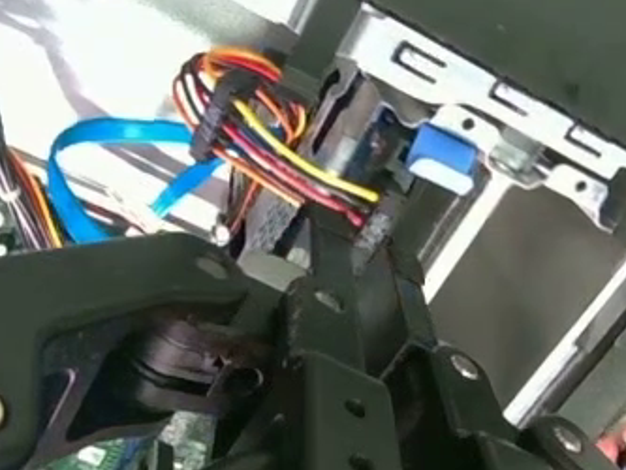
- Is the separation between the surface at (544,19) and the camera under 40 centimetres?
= yes
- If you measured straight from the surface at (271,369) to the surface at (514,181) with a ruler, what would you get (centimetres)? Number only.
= 11
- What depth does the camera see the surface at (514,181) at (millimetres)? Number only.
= 195
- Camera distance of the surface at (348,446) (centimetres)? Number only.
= 8
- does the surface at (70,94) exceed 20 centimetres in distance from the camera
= yes
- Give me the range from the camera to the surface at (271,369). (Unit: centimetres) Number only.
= 11
